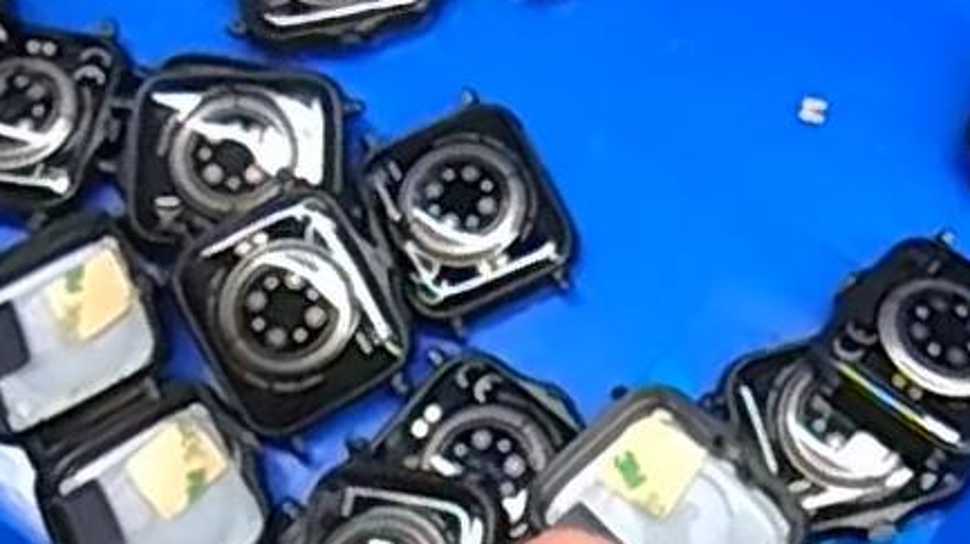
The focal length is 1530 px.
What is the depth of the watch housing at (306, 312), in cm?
29.4
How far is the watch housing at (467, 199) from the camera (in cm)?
31.0
